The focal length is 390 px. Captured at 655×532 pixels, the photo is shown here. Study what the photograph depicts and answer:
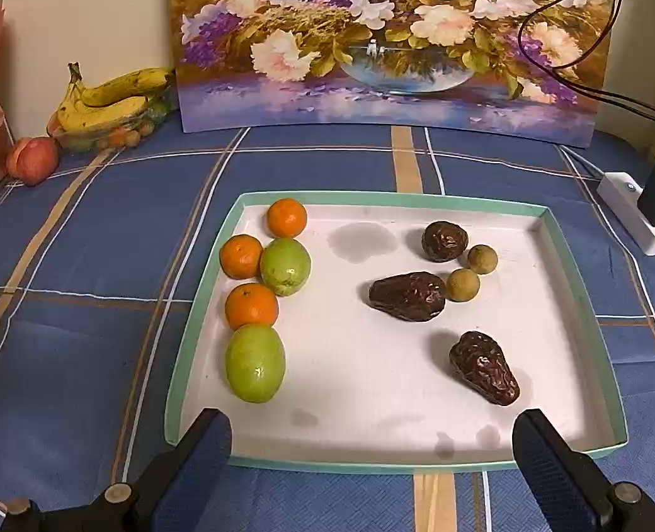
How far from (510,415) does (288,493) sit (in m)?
0.155

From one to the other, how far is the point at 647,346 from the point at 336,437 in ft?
0.916

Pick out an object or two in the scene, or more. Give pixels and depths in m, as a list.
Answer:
- flower painting (390, 2): 0.396 m

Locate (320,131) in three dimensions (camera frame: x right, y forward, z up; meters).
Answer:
(-0.012, 0.487, 0.177)

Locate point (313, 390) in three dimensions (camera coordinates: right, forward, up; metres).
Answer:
(-0.010, 0.249, -0.083)

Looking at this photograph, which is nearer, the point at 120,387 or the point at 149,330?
the point at 120,387

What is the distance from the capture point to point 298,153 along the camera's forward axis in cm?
44.5

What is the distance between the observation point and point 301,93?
0.478m

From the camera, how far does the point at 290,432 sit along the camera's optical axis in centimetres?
23.0

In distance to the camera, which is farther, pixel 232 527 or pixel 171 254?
pixel 171 254

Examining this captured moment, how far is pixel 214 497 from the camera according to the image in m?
0.203

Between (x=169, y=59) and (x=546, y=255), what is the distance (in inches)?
23.61

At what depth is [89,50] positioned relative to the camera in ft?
1.620

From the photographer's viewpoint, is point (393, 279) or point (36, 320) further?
point (36, 320)

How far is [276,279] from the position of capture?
0.932 ft

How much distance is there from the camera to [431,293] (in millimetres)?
260

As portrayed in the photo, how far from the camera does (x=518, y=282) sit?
302 millimetres

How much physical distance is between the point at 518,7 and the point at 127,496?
0.566 meters
